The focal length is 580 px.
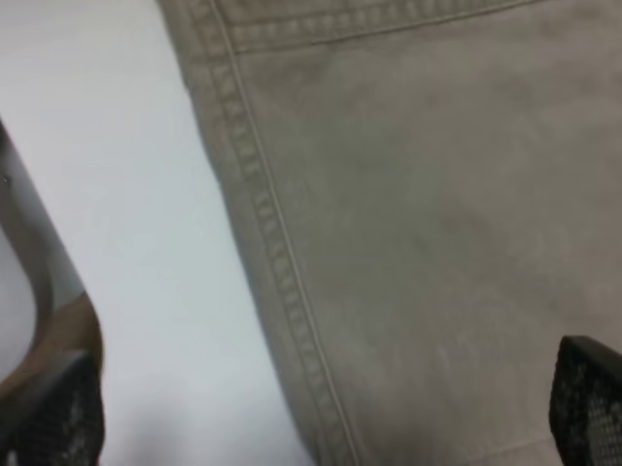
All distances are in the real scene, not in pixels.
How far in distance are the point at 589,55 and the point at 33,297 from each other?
204mm

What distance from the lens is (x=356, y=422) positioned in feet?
0.714

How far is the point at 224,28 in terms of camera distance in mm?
194

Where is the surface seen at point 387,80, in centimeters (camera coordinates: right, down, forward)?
(2.6, -5.2, 19.6)

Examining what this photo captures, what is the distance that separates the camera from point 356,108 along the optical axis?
19.8 centimetres

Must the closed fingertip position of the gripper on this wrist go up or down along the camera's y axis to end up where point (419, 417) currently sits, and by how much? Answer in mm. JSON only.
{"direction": "down", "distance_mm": 36}

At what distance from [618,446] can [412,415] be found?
12.0 centimetres

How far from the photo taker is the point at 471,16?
19.1 centimetres

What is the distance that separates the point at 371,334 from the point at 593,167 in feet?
0.312

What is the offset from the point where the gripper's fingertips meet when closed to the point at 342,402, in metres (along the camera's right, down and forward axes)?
(0.008, 0.031, 0.097)

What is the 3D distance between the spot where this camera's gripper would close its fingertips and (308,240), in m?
0.089

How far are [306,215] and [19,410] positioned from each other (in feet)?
0.414

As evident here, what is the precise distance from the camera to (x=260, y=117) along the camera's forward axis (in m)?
0.199

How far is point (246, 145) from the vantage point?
20.0cm

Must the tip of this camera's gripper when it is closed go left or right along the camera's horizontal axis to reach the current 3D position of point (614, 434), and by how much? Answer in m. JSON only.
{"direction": "right", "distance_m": 0.048}

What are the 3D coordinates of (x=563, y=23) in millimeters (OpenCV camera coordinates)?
(82, -69, 192)

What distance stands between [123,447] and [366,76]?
0.159 m

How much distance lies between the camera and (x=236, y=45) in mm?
195

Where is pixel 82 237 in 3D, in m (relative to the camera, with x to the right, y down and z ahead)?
(-0.078, 0.000, 0.203)

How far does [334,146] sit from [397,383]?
0.089 meters

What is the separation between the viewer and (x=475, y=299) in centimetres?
21.1

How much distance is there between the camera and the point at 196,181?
205 millimetres
